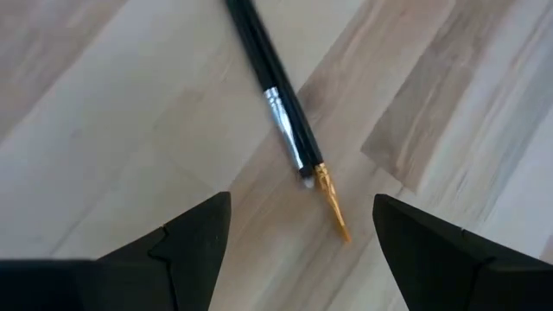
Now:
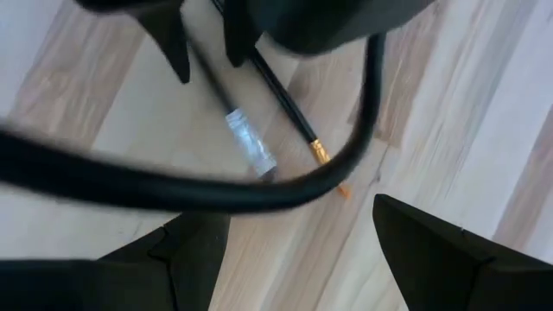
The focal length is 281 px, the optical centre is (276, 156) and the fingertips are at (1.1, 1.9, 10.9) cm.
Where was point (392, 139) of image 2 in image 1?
[408, 180]
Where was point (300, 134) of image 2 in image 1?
[302, 153]
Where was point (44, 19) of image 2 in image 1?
out of view
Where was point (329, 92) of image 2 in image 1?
[346, 110]
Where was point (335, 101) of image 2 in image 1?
[351, 122]
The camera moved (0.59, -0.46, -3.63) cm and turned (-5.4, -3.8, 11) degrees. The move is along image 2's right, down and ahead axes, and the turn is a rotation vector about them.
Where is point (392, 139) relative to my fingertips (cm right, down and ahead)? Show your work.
In image 1: (408, 180)
Lens distortion: small
Corrected for the turn = (408, 180) rotated by (5.4, 3.8, -11) degrees = (431, 126)
Parallax in x = 431 - 392 = 39 px
Pixels from centre = 431 - 276 = 155 px
Depth = (focal length * move right - pixels from centre * move ahead) / parallax = (281 * 0.59 - 155 * (-3.63)) / 39 = (165.79 - (-562.65)) / 39 = 728.44 / 39 = 18.7 cm
Right of the camera = (x - centre x) * depth / focal length = (392 - 276) * 18.7 / 281 = 7.7 cm
Down from the camera = (y - centre y) * depth / focal length = (139 - 156) * 18.7 / 281 = -1.1 cm
Offset = (right, down, depth) - fingertips = (7.7, -1.1, 18.7) - (1.1, 1.9, 10.9) = (6.6, -3.0, 7.8) cm
Between the fingers? no
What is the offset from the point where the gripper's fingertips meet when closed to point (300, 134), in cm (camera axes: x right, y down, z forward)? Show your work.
In image 1: (302, 153)
Lens distortion: small
Corrected for the turn = (302, 153) rotated by (5.4, 3.8, -11) degrees = (317, 120)
Parallax in x = 317 - 300 = 17 px
Pixels from centre = 317 - 276 = 41 px
Depth = (focal length * move right - pixels from centre * move ahead) / parallax = (281 * 0.59 - 41 * (-3.63)) / 17 = (165.79 - (-148.83)) / 17 = 314.62 / 17 = 18.5 cm
Right of the camera = (x - centre x) * depth / focal length = (300 - 276) * 18.5 / 281 = 1.6 cm
Down from the camera = (y - centre y) * depth / focal length = (134 - 156) * 18.5 / 281 = -1.4 cm
Offset = (right, down, depth) - fingertips = (1.6, -1.4, 18.5) - (1.1, 1.9, 10.9) = (0.5, -3.3, 7.6) cm
Between the fingers? no
